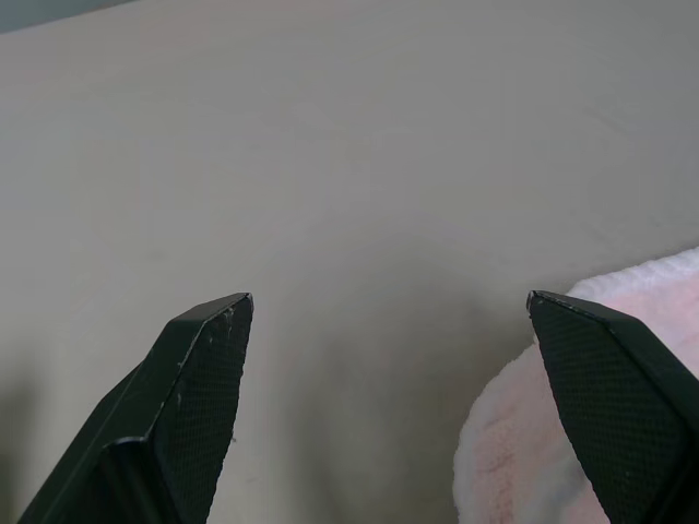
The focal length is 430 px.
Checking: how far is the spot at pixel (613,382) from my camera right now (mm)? 71 millimetres.
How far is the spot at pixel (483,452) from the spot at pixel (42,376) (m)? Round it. 0.17 metres.
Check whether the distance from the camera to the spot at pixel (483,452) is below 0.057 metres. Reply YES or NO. NO.
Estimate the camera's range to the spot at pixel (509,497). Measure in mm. 124 millimetres.
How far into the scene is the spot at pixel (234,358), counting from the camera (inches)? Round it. 4 inches.
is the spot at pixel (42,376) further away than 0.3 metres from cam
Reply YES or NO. NO.
